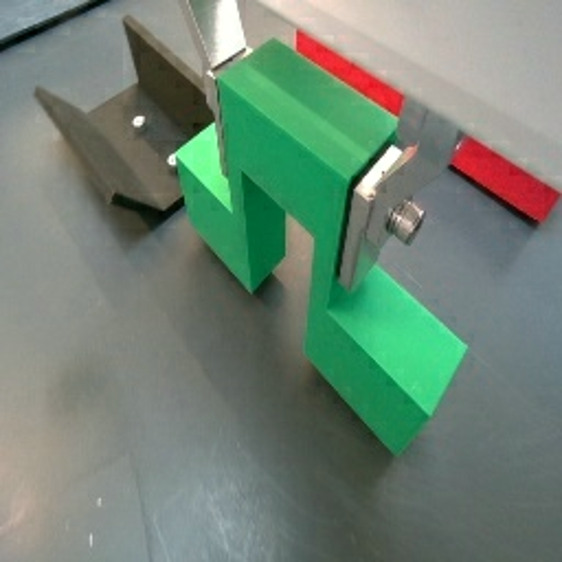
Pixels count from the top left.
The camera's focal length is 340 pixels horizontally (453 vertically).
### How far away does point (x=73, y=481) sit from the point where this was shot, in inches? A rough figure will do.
7

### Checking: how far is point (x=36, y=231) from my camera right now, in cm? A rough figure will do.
24

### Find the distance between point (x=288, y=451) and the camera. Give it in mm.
174

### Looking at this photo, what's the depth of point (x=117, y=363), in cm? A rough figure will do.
20

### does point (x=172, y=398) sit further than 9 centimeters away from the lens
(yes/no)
yes

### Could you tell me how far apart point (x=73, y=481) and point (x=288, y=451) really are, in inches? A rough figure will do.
4

